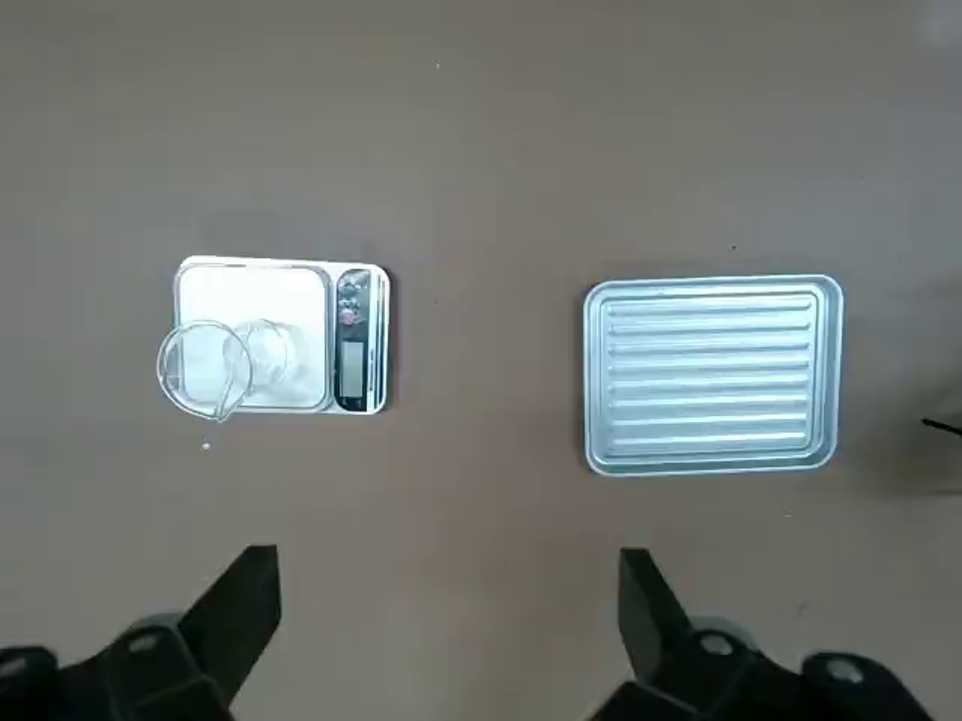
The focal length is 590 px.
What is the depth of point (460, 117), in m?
0.558
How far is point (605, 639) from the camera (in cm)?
62.9
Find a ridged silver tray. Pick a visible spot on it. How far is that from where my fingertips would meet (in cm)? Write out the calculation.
Where the fingertips would meet: at (452, 557), depth ≈ 15.6 cm
Ridged silver tray: at (713, 371), depth ≈ 58.9 cm
Ahead = object depth - fingertip depth = 58.9 - 15.6 = 43.3 cm
Right of the fingertips ≈ 24.1 cm
Down from the fingertips ≈ -4.8 cm
Distance = sqrt(ahead^2 + right^2 + down^2) = sqrt(43.3^2 + 24.1^2 + (-4.8)^2) = 49.8 cm
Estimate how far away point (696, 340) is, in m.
0.585
